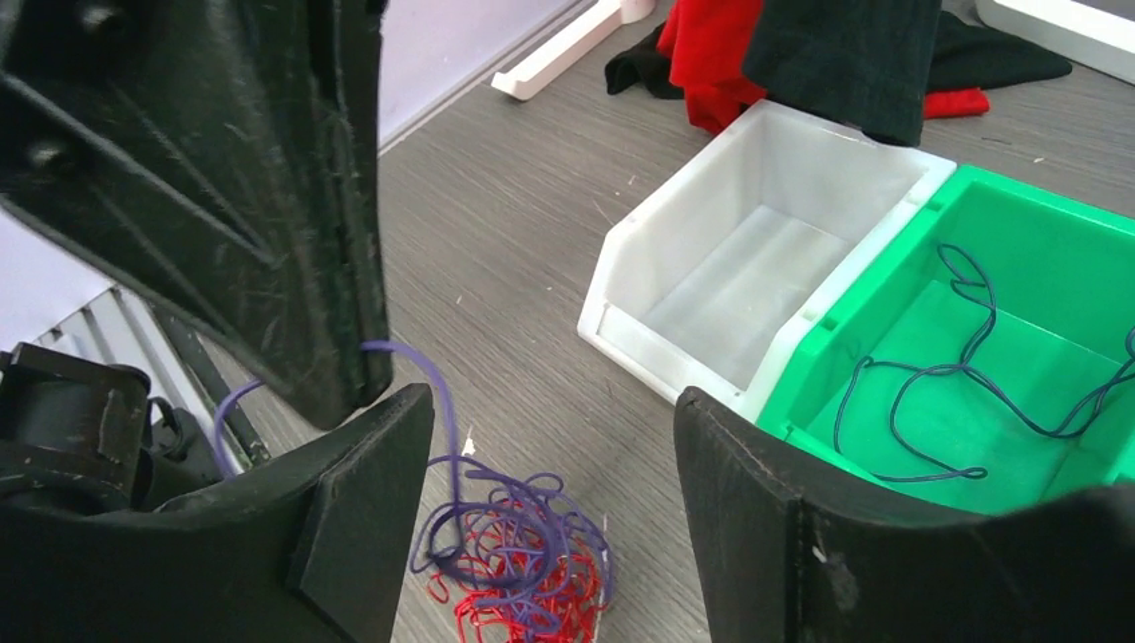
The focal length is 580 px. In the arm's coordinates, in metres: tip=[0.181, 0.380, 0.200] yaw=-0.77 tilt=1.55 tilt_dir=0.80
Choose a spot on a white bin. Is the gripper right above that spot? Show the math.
White bin: at (746, 244)
Going straight down, the gripper lands at: (645, 589)
Error right in the image ≈ 0.092 m
Error up in the image ≈ 0.214 m
Image right, in the arm's axes = (cos(yaw), sin(yaw)) = (cos(-0.77), sin(-0.77)) = (0.718, -0.696)
Image up, in the arm's axes = (-sin(yaw), cos(yaw)) = (0.696, 0.718)
Move = error right × image right + error up × image up = 0.092 × (0.718, -0.696) + 0.214 × (0.696, 0.718) = (0.215, 0.090) m
Target = tip + move = (0.181, 0.380) + (0.215, 0.090) = (0.396, 0.470) m
Length of the move = √(0.215² + 0.090²) = 0.233 m
Lined up (within 0.02 m)? 0.233 ≥ 0.02, so no
